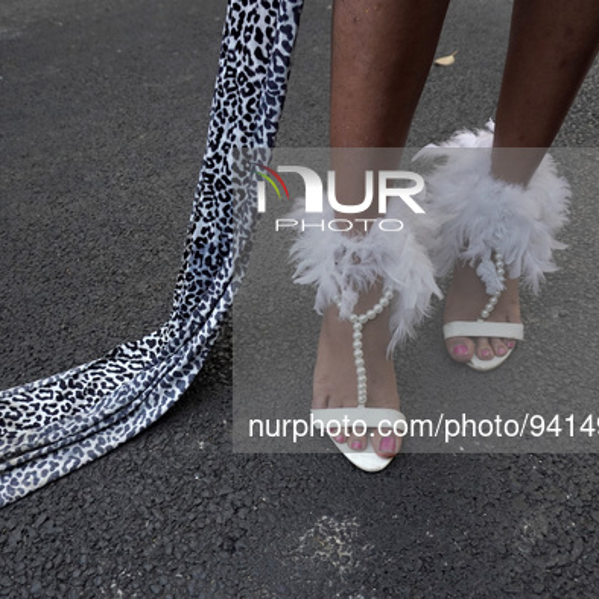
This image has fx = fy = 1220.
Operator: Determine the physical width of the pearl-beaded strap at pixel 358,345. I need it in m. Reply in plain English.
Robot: Best guess: 0.009 meters.
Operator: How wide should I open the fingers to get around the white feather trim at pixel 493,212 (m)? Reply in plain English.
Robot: Approximately 0.173 meters.
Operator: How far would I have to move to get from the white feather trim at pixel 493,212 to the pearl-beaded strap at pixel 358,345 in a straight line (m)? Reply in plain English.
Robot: 0.187 meters or so.
